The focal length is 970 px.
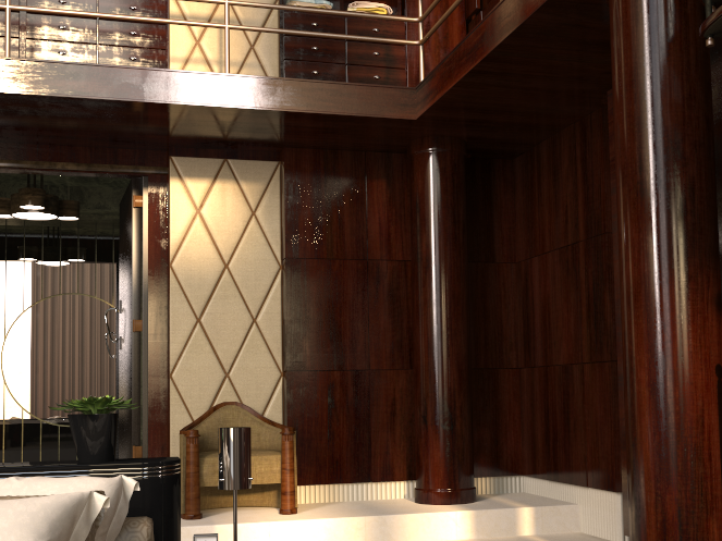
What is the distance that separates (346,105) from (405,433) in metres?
1.81

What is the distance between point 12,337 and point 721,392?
17.0ft

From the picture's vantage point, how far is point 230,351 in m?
5.18

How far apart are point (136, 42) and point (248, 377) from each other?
6.26 ft

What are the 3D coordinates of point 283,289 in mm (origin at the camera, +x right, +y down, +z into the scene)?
(-419, 102, 5263)

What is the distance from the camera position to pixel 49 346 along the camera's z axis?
6.79 m

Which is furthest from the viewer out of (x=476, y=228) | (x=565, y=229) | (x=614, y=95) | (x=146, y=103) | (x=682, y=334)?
(x=476, y=228)

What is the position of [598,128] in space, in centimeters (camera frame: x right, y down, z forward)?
(115, -68, 466)

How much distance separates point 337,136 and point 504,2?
1.54 metres

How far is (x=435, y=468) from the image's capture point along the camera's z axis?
16.2 ft

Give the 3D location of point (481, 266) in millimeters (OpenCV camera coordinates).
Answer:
(692, -24, 5508)

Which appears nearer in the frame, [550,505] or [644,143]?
[644,143]

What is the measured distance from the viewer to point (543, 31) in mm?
3670

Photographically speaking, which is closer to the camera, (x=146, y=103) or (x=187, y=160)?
(x=146, y=103)

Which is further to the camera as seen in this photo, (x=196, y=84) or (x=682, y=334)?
(x=196, y=84)

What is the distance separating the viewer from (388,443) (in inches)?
206

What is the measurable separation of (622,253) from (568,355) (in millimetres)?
1923

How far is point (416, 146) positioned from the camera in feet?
17.0

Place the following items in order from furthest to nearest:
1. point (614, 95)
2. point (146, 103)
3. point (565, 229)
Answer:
point (565, 229) → point (146, 103) → point (614, 95)

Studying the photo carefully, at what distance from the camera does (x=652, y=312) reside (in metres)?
2.92

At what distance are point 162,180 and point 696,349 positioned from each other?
3.32 m

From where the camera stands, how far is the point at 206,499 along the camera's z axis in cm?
493

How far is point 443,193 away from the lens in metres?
5.10
